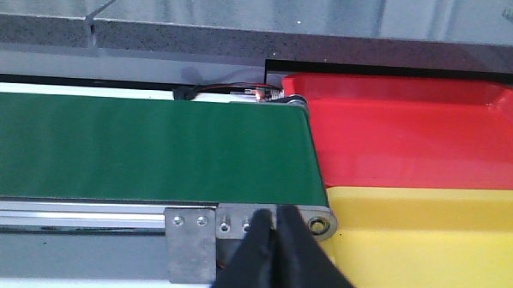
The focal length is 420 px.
Operator: Ignoring left-right and up-down, how far ahead of the fingers along the approach axis is the glossy red tray at (x=412, y=140)? No need to be exact.
Robot: 15 inches
Operator: How far should you strafe to line up with the glossy red tray at (x=412, y=140)? No need to be exact.
Robot: Right: 7 inches
